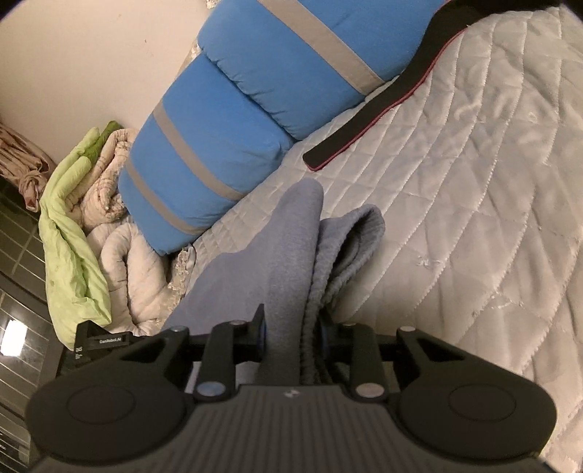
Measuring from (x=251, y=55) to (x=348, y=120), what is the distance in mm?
209

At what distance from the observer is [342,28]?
0.29 meters

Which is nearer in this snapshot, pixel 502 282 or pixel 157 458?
pixel 157 458

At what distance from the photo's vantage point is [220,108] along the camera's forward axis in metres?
0.49

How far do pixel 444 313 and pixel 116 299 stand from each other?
32.96 inches

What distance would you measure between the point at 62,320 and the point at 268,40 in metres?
0.88

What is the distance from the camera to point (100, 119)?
0.93 m

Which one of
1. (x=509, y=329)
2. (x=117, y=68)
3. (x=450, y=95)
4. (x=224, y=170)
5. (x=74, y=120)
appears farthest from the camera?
(x=74, y=120)

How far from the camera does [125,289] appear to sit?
732 mm

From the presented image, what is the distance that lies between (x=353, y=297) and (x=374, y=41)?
35.2 centimetres

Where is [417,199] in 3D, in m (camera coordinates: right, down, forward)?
(0.111, -0.040, 0.214)

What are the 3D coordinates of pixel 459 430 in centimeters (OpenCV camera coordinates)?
(3.4, 3.7, 3.7)

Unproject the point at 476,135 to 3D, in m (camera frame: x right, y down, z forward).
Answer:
(0.162, -0.096, 0.179)

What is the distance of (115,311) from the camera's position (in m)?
0.67

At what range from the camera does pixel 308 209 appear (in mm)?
157

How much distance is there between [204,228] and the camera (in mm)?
746

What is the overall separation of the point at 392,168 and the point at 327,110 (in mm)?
214

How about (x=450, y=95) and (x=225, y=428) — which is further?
(x=450, y=95)

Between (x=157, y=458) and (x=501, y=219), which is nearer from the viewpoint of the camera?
(x=157, y=458)

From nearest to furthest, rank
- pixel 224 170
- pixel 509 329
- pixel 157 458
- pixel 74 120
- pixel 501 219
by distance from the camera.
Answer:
pixel 157 458 < pixel 509 329 < pixel 501 219 < pixel 224 170 < pixel 74 120

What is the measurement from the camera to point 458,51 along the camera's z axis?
20.5 centimetres

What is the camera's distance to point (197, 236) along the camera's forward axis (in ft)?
2.58

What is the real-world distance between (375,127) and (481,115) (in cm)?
16.2
